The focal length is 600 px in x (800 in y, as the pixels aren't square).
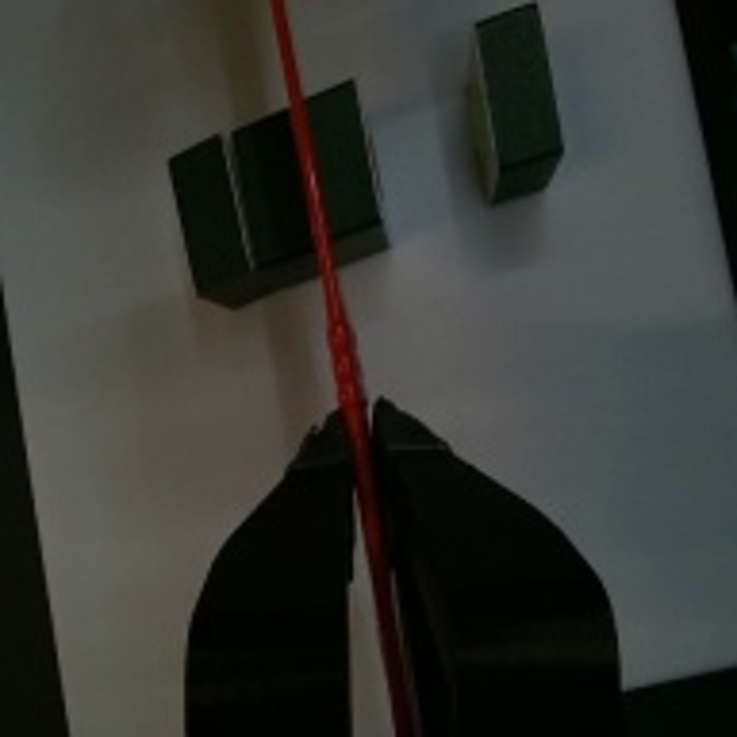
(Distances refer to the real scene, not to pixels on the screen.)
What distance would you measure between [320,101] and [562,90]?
0.308 feet

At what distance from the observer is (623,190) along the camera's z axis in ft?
0.717

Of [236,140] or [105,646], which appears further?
[105,646]

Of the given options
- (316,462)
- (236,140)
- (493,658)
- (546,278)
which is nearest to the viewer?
(493,658)

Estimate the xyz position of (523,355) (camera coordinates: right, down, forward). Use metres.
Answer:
(0.056, -0.004, 0.221)

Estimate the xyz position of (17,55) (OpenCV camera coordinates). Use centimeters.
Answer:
(-14.7, -9.8, 24.5)

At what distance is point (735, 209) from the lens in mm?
216

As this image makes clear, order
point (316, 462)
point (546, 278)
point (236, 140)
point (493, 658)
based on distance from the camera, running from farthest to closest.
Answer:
point (546, 278) → point (236, 140) → point (316, 462) → point (493, 658)

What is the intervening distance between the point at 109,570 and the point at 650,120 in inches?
9.50

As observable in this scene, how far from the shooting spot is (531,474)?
219 millimetres

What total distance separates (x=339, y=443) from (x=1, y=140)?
0.213m

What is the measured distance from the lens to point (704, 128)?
217 mm

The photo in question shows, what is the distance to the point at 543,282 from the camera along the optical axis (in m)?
0.221

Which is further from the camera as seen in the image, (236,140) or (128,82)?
(128,82)

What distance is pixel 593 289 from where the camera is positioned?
0.219 metres

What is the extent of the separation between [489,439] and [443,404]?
0.019 m

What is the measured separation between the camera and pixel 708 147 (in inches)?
8.54

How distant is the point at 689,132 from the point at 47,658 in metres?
0.289

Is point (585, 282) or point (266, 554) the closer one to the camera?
point (266, 554)

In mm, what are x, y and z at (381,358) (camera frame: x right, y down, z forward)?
(5, -3, 226)

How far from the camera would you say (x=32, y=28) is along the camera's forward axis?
0.803 ft

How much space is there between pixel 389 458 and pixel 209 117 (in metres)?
0.167

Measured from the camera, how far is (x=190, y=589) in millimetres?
231
